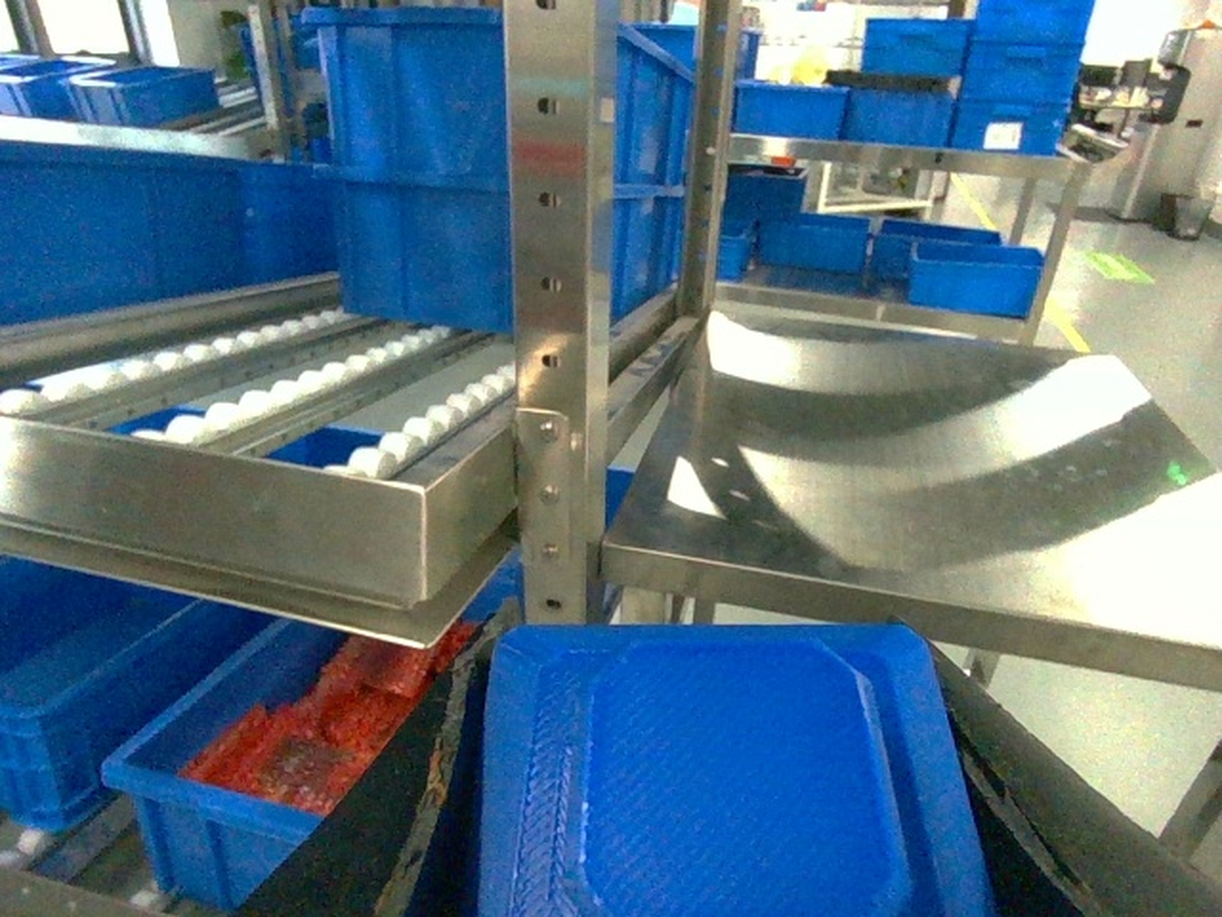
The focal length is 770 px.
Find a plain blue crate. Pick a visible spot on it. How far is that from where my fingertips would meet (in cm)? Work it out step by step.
Where the fingertips would meet: at (694, 652), depth ~ 10.0 cm
Plain blue crate: at (812, 730), depth ~ 6.9 cm
Ahead = object depth - fingertip depth = 6.9 - 10.0 = -3.1 cm
Right of the fingertips ~ 0.8 cm
Down from the fingertips ~ 0.0 cm
Distance = sqrt(ahead**2 + right**2 + down**2) = sqrt((-3.1)**2 + 0.8**2 + 0.0**2) = 3.2 cm
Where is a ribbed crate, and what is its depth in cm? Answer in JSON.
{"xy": [149, 650], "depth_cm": 90.4}
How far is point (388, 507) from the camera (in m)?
0.408
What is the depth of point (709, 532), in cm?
61.7
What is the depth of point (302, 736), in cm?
86.3
